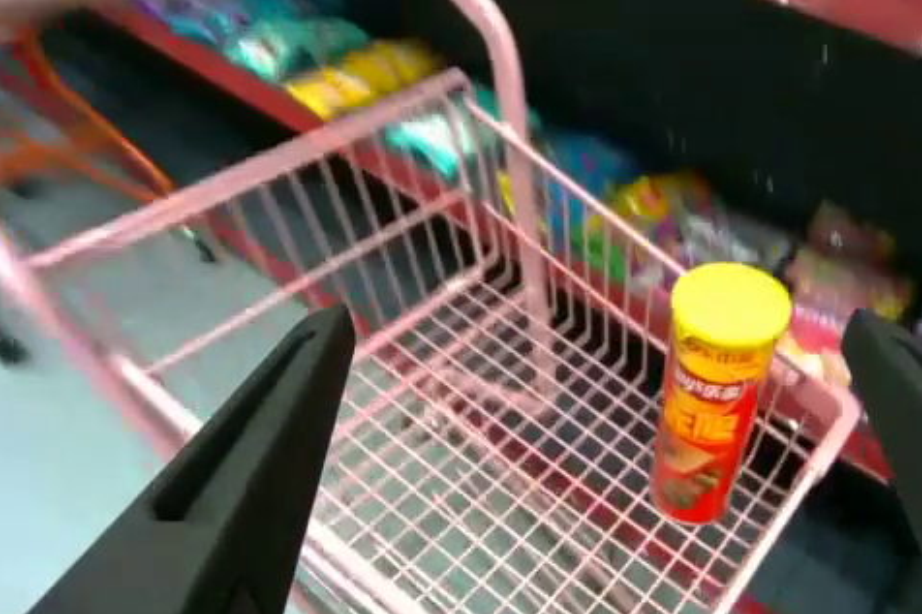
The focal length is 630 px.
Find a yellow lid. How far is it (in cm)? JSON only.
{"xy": [731, 299], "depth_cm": 36.6}
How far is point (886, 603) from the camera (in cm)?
96.7
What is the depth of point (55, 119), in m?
1.50
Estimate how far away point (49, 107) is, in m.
1.51
